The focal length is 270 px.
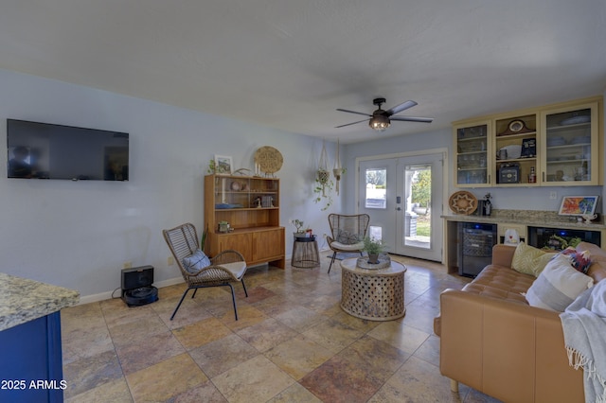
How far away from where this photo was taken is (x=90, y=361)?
2.03 m

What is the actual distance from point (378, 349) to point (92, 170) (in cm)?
348

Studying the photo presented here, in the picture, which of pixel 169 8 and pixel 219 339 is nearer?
pixel 169 8

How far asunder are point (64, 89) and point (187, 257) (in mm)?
2284

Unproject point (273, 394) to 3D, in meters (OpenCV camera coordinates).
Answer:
(-0.19, 1.23, 1.71)

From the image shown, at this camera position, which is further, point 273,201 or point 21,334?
point 273,201

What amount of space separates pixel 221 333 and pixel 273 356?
61cm

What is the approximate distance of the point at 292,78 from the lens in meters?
2.78

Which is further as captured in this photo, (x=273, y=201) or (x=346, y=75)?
(x=273, y=201)

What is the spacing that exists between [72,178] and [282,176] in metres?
3.00

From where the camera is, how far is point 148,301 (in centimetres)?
306

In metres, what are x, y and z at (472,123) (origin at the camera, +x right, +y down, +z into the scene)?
(2.61, -1.20, 4.13)

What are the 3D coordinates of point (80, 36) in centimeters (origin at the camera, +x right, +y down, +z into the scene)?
(-173, -128, 207)

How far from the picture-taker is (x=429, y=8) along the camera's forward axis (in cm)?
175

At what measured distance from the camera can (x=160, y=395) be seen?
1.70m

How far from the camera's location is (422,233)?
16.7 ft

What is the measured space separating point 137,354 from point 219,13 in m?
2.62

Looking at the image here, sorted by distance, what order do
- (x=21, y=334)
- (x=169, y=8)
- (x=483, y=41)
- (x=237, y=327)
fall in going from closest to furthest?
1. (x=21, y=334)
2. (x=169, y=8)
3. (x=483, y=41)
4. (x=237, y=327)

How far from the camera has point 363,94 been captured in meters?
3.15

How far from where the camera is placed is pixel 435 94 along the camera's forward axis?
3.15 m

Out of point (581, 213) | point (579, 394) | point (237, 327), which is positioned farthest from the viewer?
point (581, 213)

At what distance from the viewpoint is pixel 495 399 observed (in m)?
1.69

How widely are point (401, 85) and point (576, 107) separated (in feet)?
7.92
